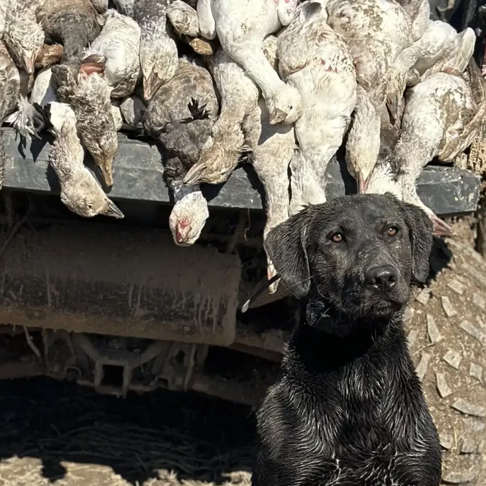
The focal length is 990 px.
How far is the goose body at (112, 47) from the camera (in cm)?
377.1
